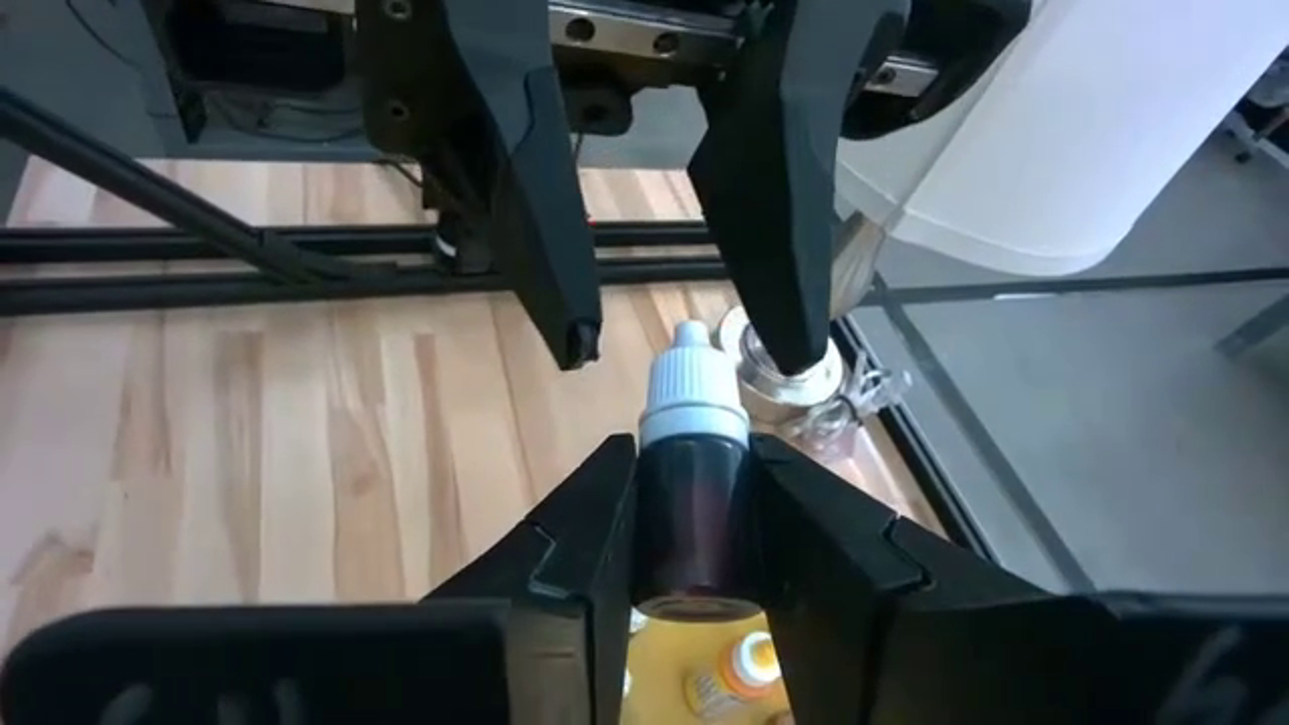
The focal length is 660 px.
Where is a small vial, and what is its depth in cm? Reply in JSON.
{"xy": [732, 685], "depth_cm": 38.0}
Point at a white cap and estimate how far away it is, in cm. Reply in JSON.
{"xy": [691, 405], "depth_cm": 9.9}
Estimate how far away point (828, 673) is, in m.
0.078
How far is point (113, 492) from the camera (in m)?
0.426
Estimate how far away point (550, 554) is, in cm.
6.6
